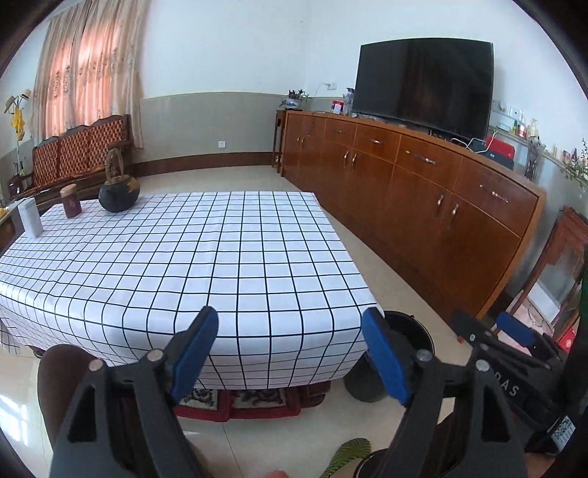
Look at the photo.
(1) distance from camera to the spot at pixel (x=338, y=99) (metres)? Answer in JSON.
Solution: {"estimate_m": 1.848}
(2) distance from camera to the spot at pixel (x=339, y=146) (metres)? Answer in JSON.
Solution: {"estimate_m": 1.429}
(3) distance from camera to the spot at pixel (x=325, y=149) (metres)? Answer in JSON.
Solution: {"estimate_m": 1.600}
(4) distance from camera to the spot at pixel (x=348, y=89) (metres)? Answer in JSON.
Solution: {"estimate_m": 1.597}
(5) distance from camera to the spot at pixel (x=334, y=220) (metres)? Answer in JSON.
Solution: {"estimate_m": 1.625}
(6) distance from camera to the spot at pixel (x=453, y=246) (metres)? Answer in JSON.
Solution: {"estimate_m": 0.790}
